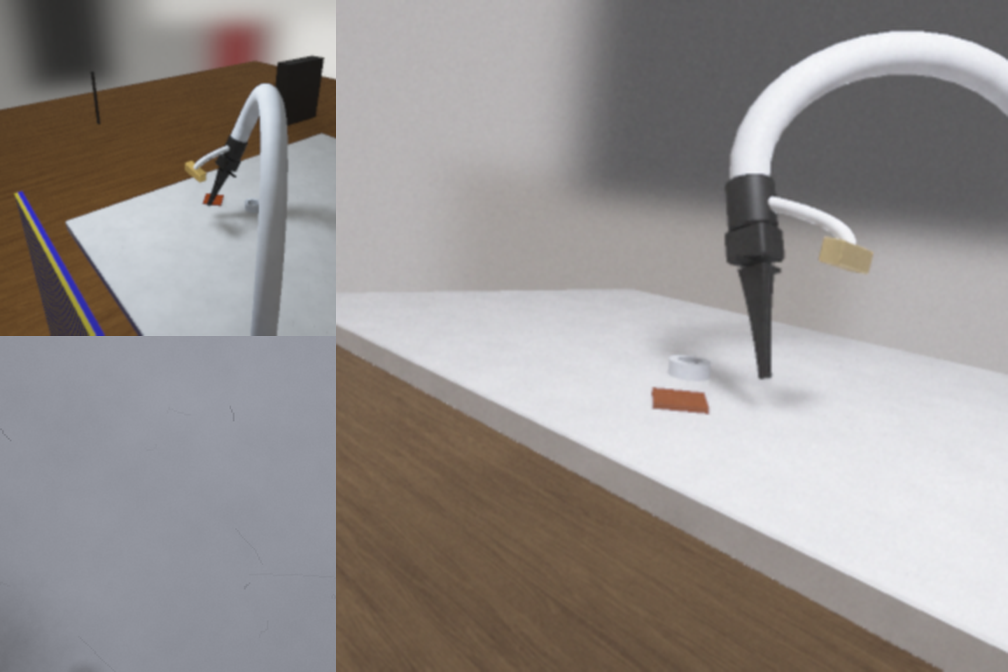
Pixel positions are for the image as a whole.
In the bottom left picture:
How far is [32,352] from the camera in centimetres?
14.6

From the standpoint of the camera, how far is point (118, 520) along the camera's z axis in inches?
6.10

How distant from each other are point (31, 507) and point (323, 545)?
117 mm

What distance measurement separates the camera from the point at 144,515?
0.16m

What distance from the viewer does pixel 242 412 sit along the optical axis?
0.17 m

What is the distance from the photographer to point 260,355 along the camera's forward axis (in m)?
0.17

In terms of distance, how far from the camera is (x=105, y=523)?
154 millimetres

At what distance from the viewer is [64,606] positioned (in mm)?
151

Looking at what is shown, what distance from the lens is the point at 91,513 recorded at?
15.3cm

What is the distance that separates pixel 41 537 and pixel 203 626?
0.07 metres

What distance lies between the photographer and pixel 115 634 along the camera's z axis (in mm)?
156

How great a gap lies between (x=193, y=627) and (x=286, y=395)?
0.10 metres

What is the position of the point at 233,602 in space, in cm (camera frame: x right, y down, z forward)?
(2.6, 3.9, 16.6)

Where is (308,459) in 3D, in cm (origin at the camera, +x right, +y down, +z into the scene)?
(5.6, -1.8, 17.2)

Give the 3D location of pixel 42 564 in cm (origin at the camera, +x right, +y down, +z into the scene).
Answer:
(-4.7, 2.3, 14.9)
